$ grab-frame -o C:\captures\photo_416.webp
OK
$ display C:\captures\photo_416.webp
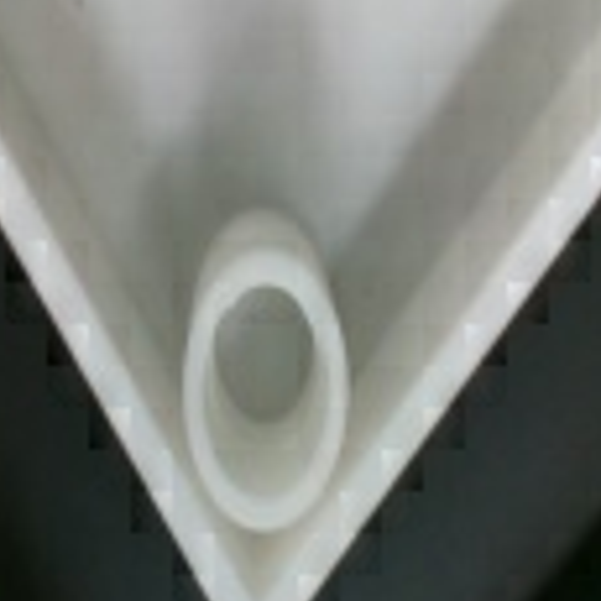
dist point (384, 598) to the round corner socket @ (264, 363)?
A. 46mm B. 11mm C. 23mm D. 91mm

A

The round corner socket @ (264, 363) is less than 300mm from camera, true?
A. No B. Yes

B

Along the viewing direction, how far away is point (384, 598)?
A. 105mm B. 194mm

B

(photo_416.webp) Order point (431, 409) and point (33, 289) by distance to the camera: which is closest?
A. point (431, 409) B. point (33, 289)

A

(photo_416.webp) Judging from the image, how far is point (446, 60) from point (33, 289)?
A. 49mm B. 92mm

B

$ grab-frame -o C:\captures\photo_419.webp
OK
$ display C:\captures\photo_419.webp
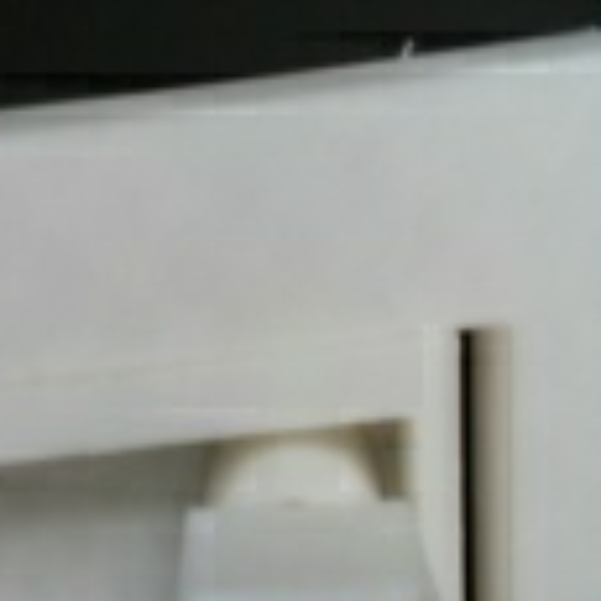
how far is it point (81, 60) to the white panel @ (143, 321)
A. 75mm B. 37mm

B

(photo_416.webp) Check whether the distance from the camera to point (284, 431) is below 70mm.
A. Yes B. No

B

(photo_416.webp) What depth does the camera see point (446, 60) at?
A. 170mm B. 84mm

A

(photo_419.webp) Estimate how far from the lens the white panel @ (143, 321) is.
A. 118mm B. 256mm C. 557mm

A

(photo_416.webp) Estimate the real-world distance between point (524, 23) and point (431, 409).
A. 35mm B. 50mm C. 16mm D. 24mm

B

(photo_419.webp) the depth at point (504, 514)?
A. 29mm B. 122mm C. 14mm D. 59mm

B

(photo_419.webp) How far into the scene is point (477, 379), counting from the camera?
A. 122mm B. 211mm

A

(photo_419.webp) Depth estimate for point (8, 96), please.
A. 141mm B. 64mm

A

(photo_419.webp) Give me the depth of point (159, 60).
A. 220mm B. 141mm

B

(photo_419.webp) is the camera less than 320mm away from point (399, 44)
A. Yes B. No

A

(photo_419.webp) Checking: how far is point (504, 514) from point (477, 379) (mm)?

12mm

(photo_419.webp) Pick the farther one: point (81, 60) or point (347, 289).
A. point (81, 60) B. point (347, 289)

A

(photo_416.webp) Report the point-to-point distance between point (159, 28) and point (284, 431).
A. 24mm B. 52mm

B

